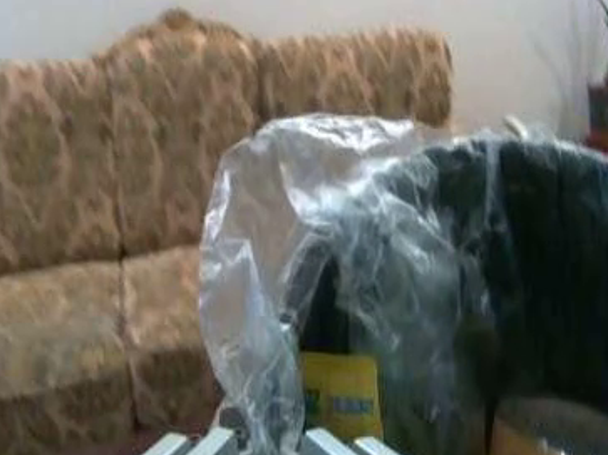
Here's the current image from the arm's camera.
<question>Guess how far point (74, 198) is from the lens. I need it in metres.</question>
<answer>The camera is 1.7 m from point (74, 198).</answer>
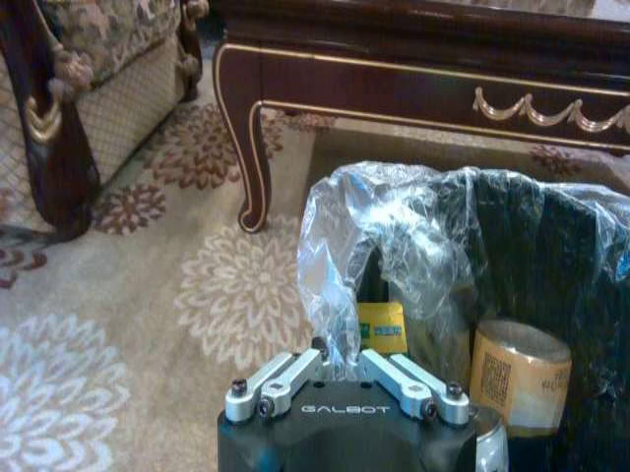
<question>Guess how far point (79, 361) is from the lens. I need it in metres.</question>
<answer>The camera is 0.7 m from point (79, 361).</answer>
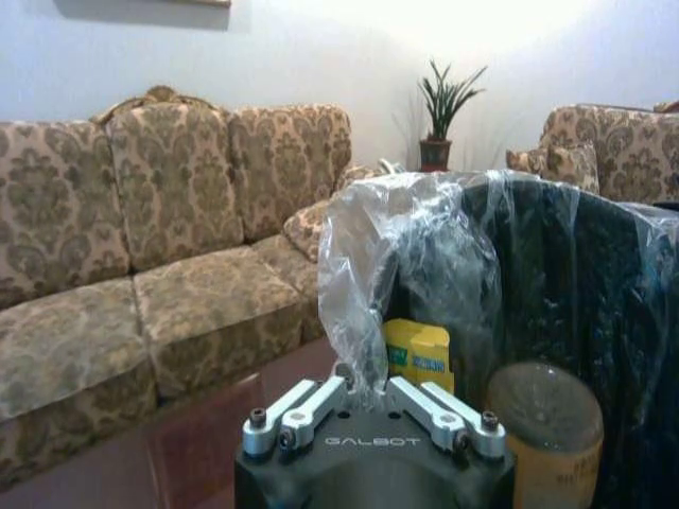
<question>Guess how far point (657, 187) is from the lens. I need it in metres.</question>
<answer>The camera is 1.6 m from point (657, 187).</answer>
